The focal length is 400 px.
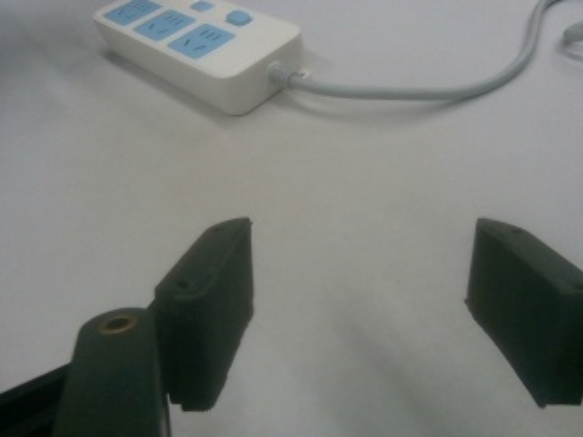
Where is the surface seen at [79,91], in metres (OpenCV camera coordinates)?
(-0.147, -0.088, 0.289)

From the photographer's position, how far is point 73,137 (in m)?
0.259

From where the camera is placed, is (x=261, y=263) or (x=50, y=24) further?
(x=50, y=24)

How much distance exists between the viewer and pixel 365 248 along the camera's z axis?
179mm

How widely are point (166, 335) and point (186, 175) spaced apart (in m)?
0.164

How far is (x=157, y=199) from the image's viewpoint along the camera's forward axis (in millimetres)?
217

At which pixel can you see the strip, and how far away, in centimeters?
[201,48], 25.1 centimeters

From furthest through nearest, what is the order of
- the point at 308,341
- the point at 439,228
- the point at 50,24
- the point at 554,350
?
the point at 50,24
the point at 439,228
the point at 308,341
the point at 554,350

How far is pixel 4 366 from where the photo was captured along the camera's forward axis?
173mm

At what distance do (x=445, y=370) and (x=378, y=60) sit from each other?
0.202 metres

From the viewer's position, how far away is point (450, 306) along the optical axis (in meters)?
0.156

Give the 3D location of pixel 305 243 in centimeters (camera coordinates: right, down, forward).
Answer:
(0.7, 1.1, 18.5)

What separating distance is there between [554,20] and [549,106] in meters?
0.096

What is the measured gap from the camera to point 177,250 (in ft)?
0.638

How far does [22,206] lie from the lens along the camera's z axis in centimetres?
22.9

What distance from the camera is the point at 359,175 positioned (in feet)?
0.672

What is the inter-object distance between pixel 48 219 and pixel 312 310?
0.152 m

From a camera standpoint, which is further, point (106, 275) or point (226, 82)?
point (226, 82)
